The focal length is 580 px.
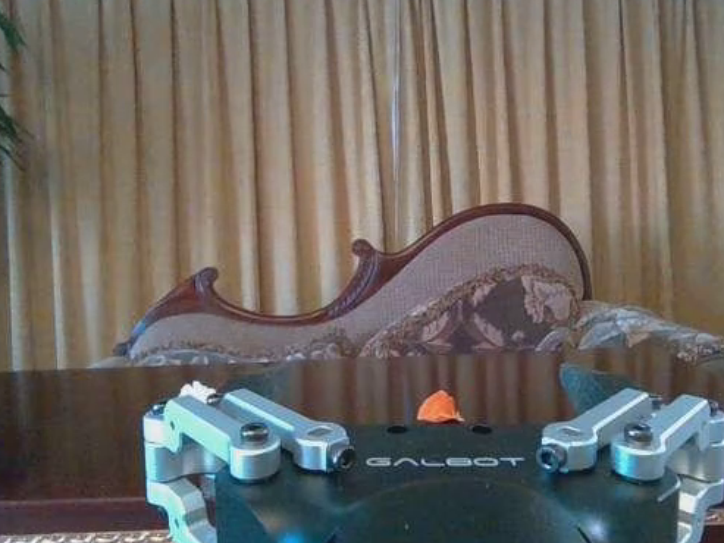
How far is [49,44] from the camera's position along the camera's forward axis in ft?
8.538

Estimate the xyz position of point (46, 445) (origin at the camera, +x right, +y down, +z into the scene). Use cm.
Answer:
(-31.5, 17.3, 60.1)

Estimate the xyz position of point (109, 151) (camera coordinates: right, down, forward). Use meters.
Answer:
(-1.131, -0.542, 2.625)

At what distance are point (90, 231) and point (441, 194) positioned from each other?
1593 millimetres

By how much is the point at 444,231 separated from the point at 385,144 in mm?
670

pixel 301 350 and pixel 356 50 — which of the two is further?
pixel 356 50

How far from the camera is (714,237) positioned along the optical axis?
8.230 ft

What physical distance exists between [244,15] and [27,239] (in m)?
1.408

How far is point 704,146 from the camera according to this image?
2491 millimetres

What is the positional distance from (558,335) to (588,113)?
1411 mm

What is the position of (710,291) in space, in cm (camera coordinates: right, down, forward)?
(159.1, 9.1, 252.4)

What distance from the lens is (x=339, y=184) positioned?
8.458 ft

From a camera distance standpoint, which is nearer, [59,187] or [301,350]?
[301,350]

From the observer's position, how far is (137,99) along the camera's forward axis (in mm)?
2601

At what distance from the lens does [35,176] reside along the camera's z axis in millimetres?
2648

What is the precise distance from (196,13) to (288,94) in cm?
55.3

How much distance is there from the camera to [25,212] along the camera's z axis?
2.661 metres

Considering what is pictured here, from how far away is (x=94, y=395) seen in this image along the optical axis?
764mm

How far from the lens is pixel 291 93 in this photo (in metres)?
2.562

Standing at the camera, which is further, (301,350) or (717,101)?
(717,101)

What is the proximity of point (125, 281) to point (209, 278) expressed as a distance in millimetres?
756
